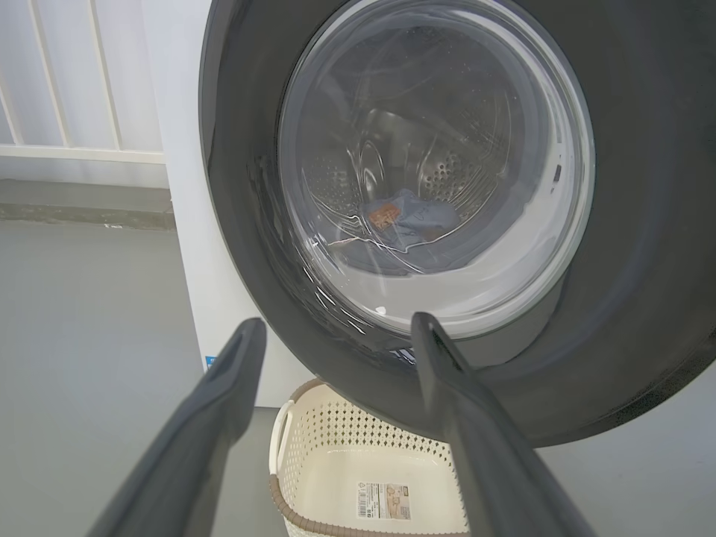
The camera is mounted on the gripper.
Looking through the camera, the point at (265, 121) is about 0.388 meters away.
The camera is separated from the point at (336, 378) by 0.420 meters.
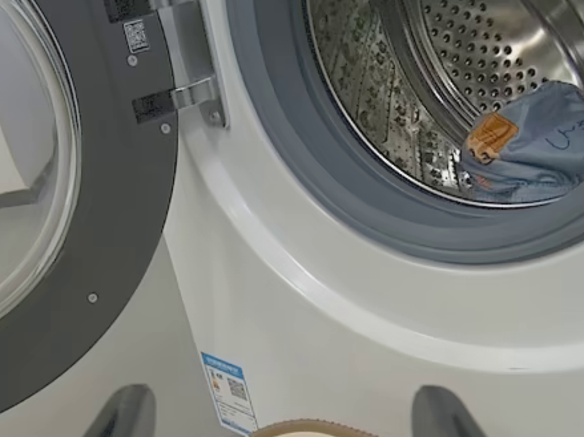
Looking through the camera, the point at (186, 161) is about 0.573 meters away.
The camera is separated from the point at (194, 90) by 0.520 meters.
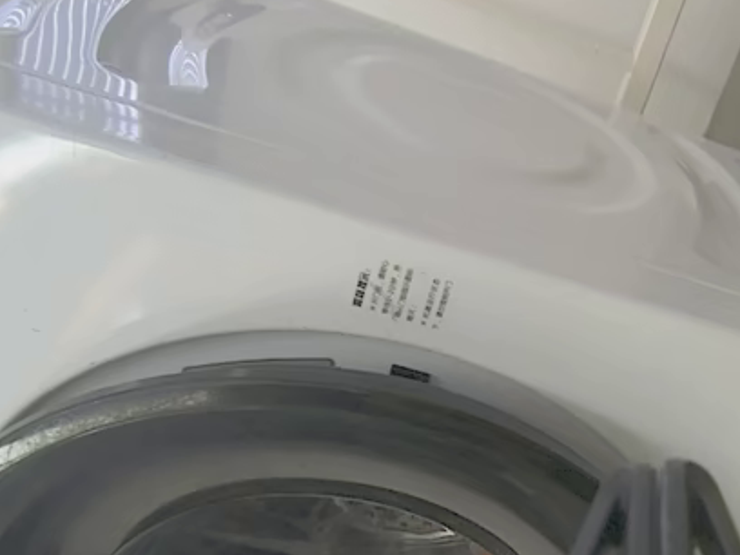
Looking through the camera, the point at (263, 365) is about 0.385 meters away.
The camera is separated from the point at (405, 316) by 0.389 meters.
